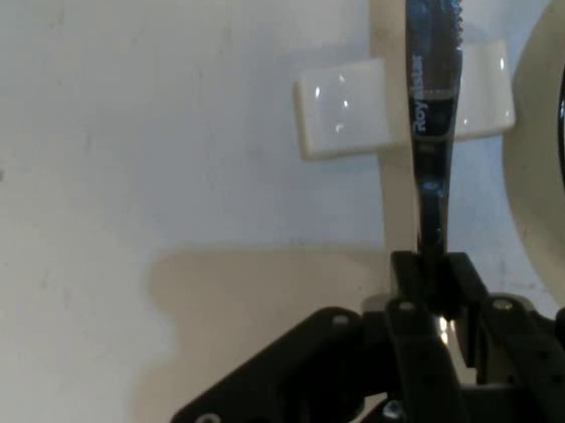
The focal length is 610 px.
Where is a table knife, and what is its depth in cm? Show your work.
Pixel: (432, 62)
Edges: (409, 106), (456, 106)
Span in the image = 456 − 409 = 47 px
True span ≈ 1.2 cm
Depth = focal length × true span ÷ span in the image = 610 × 1.2 ÷ 47 = 15.6 cm
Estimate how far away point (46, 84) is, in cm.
24.6
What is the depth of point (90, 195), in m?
0.244
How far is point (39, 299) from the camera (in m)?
0.246
